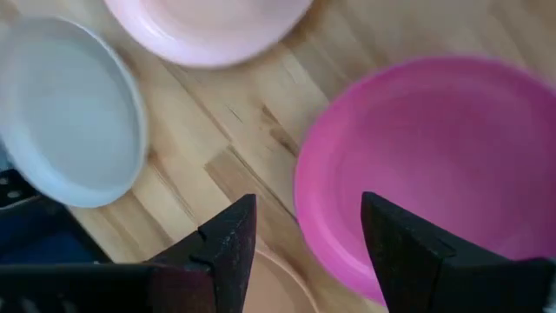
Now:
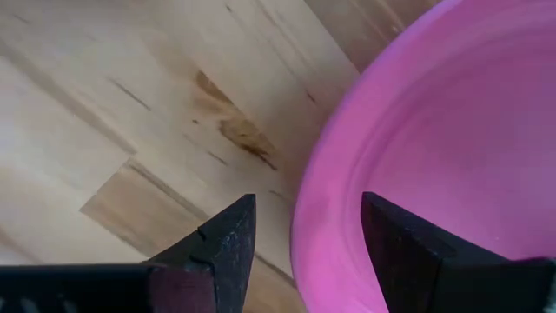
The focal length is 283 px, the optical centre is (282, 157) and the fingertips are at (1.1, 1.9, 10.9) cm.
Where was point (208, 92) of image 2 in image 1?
[267, 115]
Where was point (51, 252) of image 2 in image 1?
[186, 189]
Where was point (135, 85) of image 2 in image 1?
[237, 110]
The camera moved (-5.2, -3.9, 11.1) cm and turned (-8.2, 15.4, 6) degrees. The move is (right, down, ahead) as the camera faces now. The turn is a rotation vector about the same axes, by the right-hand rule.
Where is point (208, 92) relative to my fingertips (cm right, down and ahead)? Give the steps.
Match in image 1: (267, 115)
Lens distortion: small
With the camera's turn undone = (267, 115) rotated by (8.2, -15.4, -6) degrees = (179, 75)
Disparity in x = 179 − 208 = -29 px
Pixels from centre = 179 − 282 = -103 px
Depth = (focal length × move right − pixels from centre × move ahead) ÷ disparity = (283 × (-5.2) − (-103) × 11.1) ÷ (-29) = (-1471.6 − (-1143.3)) ÷ (-29) = -328.3 ÷ (-29) = 11.3 cm
Right of the camera = (x − centre x) × depth ÷ focal length = (208 − 282) × 11.3 ÷ 283 = -3.0 cm
Down from the camera = (y − centre y) × depth ÷ focal length = (92 − 157) × 11.3 ÷ 283 = -2.6 cm
From the fingertips = (right, down, depth) − fingertips = (-3.0, -2.6, 11.3) − (1.1, 1.9, 10.9) = (-4.1, -4.5, 0.4) cm
Between the fingers? no
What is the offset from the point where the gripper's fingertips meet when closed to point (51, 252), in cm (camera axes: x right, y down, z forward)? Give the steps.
Match in image 1: (186, 189)
Lens distortion: small
With the camera's turn undone = (186, 189) rotated by (8.2, -15.4, -6) degrees = (94, 165)
Disparity in y = 165 − 252 = -87 px
Pixels from centre = 165 − 157 = 8 px
Depth = (focal length × move down − pixels from centre × move ahead) ÷ disparity = (283 × (-3.9) − 8 × 11.1) ÷ (-87) = (-1103.7 − 88.8) ÷ (-87) = -1192.5 ÷ (-87) = 13.7 cm
Right of the camera ≈ -11.4 cm
Down from the camera ≈ 4.7 cm
From the fingertips = (right, down, depth) − fingertips = (-11.4, 4.7, 13.7) − (1.1, 1.9, 10.9) = (-12.5, 2.8, 2.8) cm
Between the fingers? no
